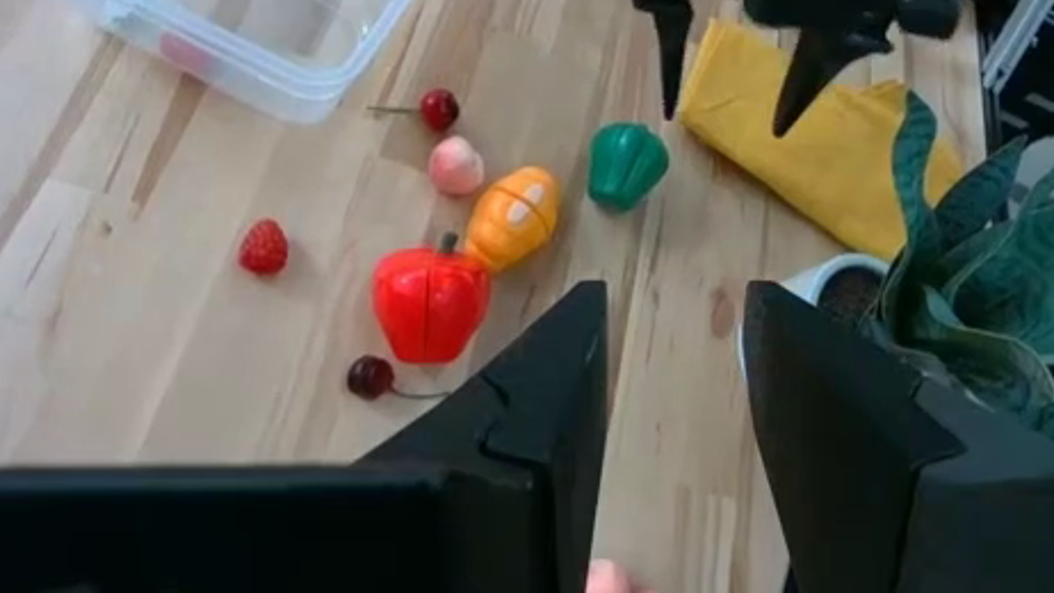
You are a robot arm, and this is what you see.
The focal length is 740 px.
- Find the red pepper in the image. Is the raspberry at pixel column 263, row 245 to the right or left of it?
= left
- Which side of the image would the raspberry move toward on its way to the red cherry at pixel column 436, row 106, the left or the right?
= right
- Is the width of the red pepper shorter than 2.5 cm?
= No.
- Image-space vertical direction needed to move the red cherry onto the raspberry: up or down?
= down
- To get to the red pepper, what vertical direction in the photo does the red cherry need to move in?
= down
